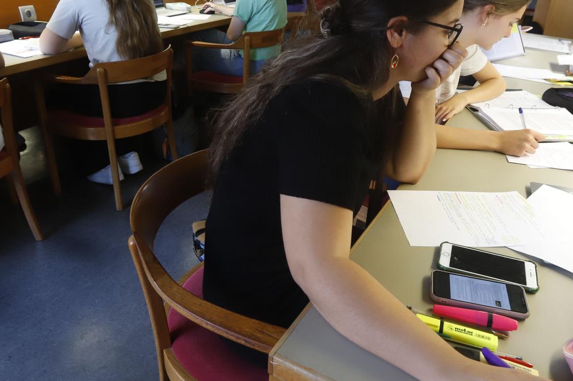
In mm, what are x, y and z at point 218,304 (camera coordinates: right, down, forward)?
(-143, 236, 1028)

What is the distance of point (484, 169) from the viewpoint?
122 cm

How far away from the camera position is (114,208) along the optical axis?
93.4 inches

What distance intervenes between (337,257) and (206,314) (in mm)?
235

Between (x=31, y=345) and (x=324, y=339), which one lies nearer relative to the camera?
(x=324, y=339)

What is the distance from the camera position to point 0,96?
1683 millimetres

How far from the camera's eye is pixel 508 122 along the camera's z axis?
154 centimetres

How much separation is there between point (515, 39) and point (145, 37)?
1.89 metres

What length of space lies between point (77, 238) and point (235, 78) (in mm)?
1358

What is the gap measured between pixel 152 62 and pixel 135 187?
75cm

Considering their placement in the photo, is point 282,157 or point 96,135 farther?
point 96,135

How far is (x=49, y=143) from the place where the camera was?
92.0 inches

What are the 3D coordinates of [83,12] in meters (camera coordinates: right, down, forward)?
(-0.94, -0.83, 2.17)

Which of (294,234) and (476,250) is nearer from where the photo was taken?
(294,234)

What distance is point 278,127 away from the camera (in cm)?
75

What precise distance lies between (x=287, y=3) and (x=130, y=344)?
3.00m

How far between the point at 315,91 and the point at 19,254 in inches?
69.2

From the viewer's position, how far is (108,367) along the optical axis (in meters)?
1.52

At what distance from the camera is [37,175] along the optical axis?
8.71ft

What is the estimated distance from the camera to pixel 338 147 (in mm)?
709

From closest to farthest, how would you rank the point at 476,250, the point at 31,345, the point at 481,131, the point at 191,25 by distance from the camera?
the point at 476,250, the point at 481,131, the point at 31,345, the point at 191,25

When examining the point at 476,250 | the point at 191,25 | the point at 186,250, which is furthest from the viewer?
the point at 191,25

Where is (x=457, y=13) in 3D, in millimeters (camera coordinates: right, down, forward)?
(330, -344, 911)
